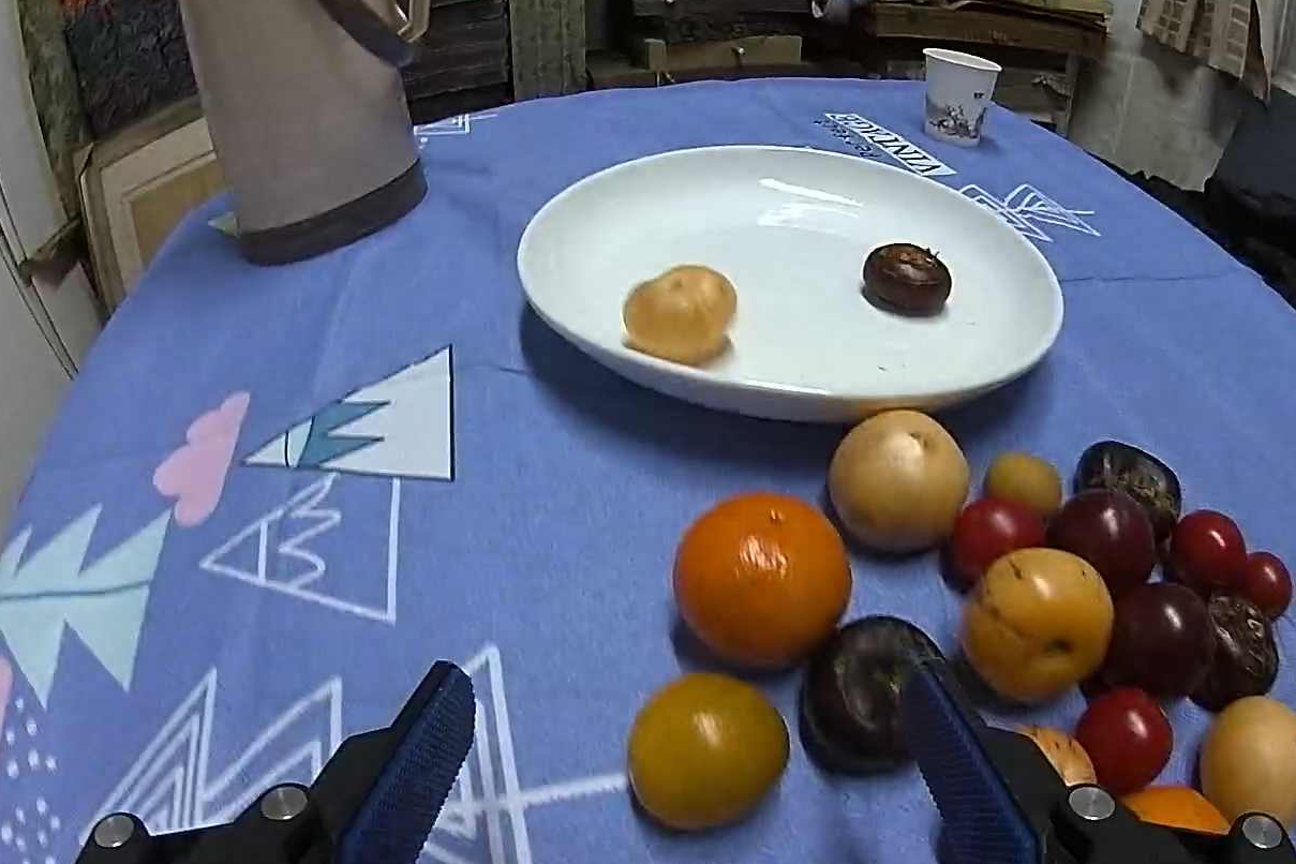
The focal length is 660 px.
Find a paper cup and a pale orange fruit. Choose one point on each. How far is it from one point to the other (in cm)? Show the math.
Paper cup: pixel (959, 94), depth ≈ 47.0 cm
Pale orange fruit: pixel (681, 314), depth ≈ 24.4 cm
Offset in the image plane ≈ 37.3 cm
Depth offset = 47.0 - 24.4 = 22.6 cm
Total distance = √(offset in the image plane² + depth offset²) = √(37.3² + 22.6²) = 43.6 cm
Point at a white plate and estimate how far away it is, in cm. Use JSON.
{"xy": [797, 194], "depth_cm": 37.3}
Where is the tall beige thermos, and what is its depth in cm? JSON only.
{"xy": [293, 33], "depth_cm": 27.8}
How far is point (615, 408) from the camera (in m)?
0.260
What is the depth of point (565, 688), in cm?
18.0
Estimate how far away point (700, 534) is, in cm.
17.1
